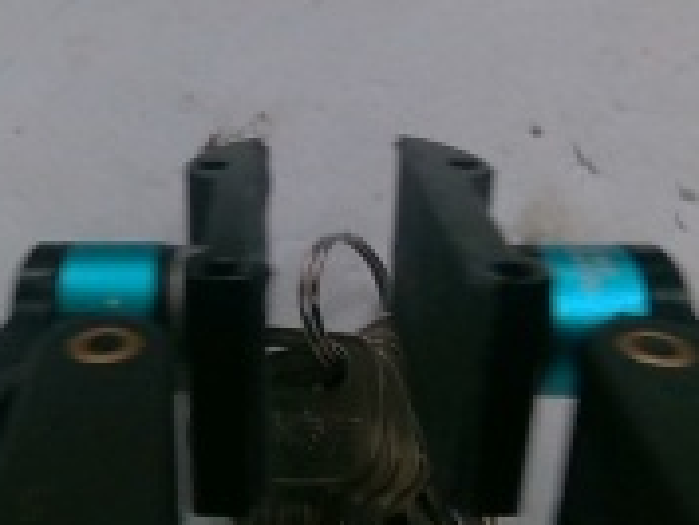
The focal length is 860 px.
In the real scene, pixel (460, 108) and pixel (448, 104) are separated by 0.2 cm, point to point.
In this image, pixel (357, 76) is behind pixel (65, 353) by roughly 7.6 cm.
Pixel (460, 108) lies at roughly 14.4 cm from the camera.
Pixel (448, 104) has a depth from the camera of 14.4 cm.
In this photo, of pixel (594, 499) and pixel (392, 455), the one closer to the camera is pixel (594, 499).
Measured point to point, pixel (357, 76) and pixel (65, 353) are 8.8 cm apart.
The camera sees pixel (302, 266) at a depth of 12.7 cm.
